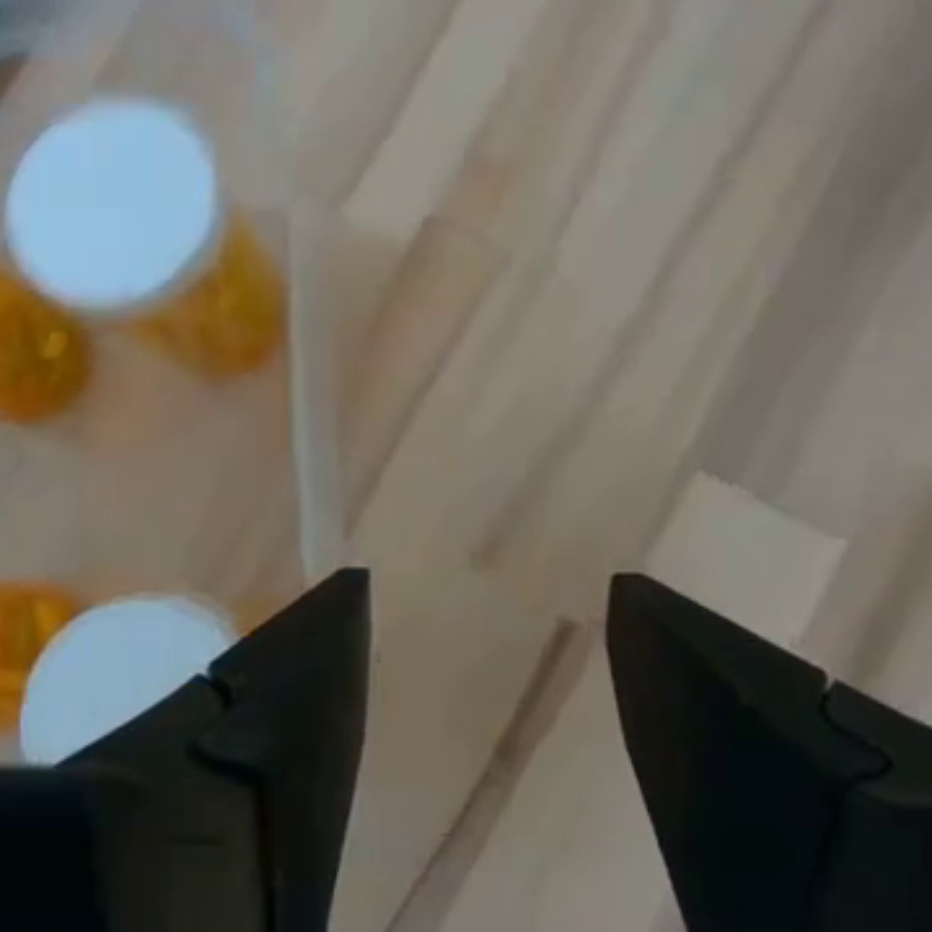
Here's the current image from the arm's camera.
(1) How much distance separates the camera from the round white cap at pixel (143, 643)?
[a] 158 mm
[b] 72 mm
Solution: [a]
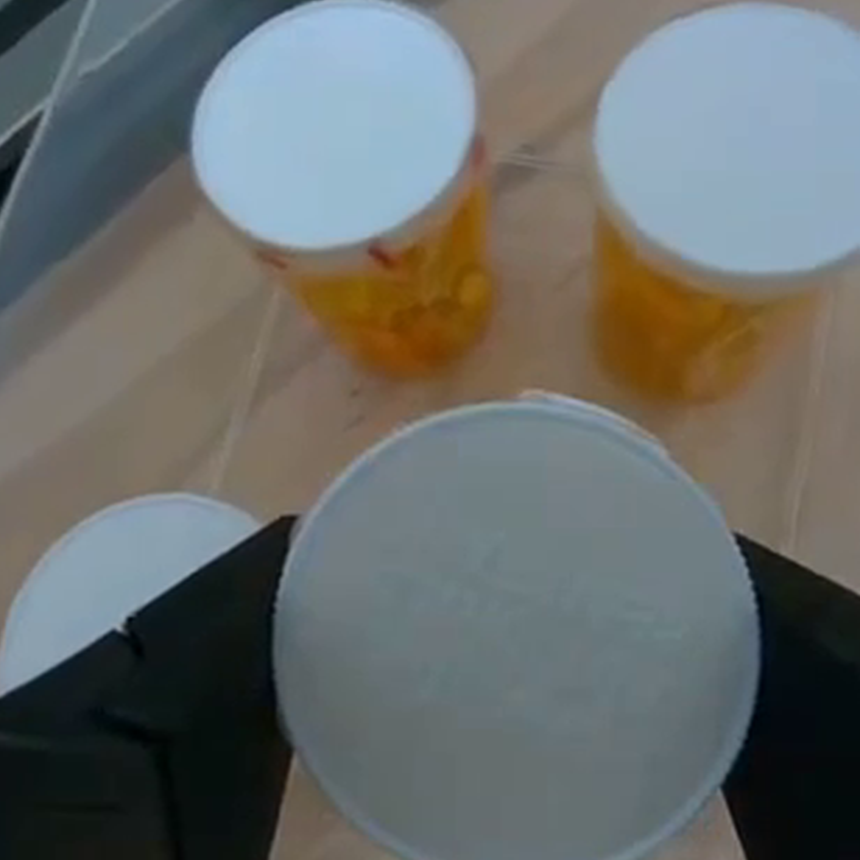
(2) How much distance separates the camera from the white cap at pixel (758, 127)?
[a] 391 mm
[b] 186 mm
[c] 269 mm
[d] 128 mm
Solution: [d]
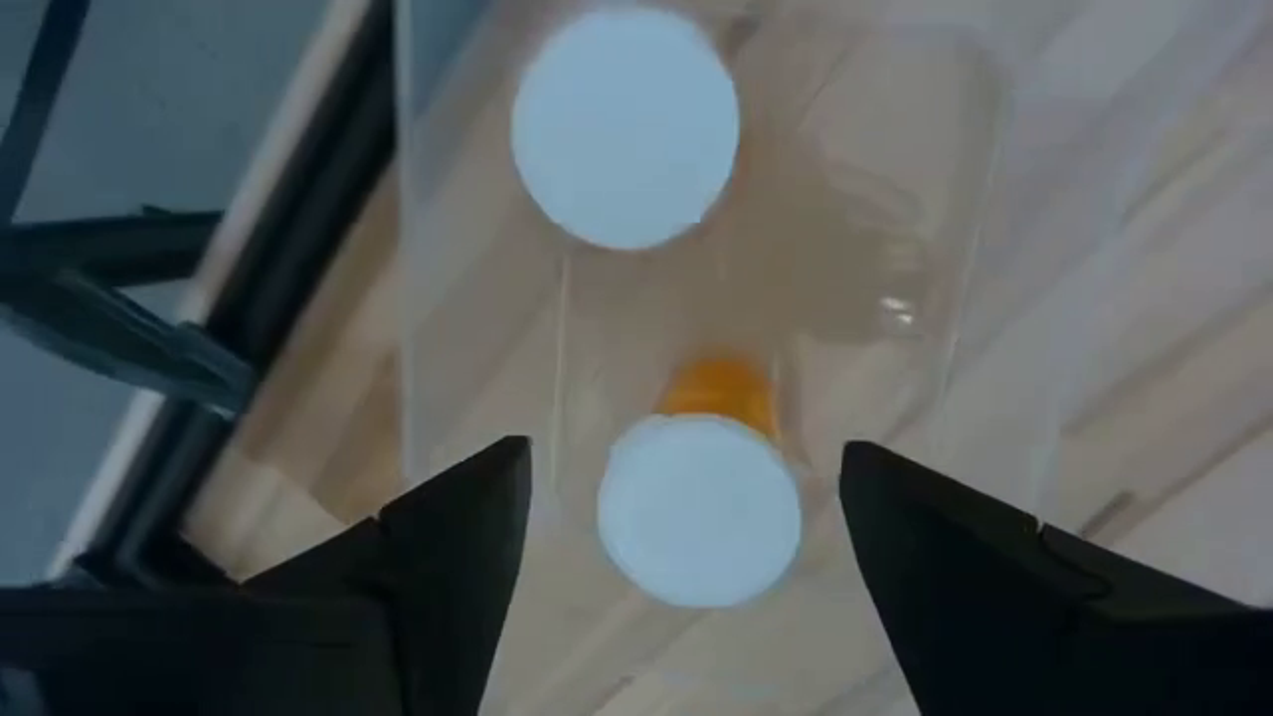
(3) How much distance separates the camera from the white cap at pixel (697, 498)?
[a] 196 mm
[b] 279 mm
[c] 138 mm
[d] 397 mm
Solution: [c]
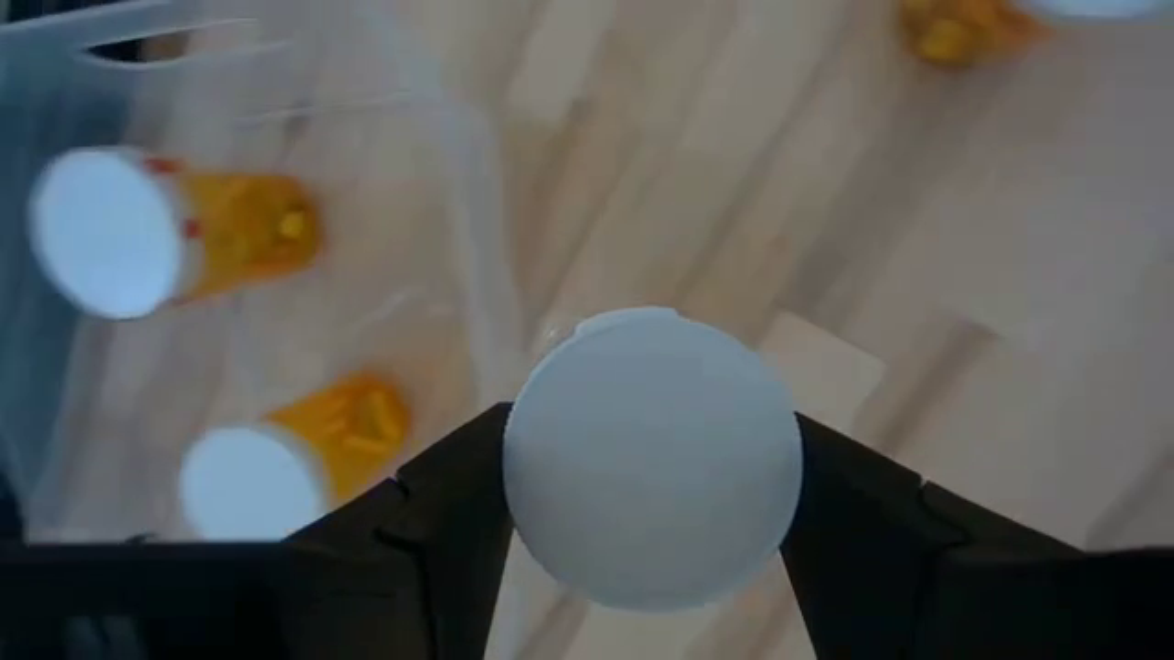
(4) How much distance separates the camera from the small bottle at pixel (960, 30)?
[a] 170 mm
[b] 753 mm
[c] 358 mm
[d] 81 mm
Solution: [a]
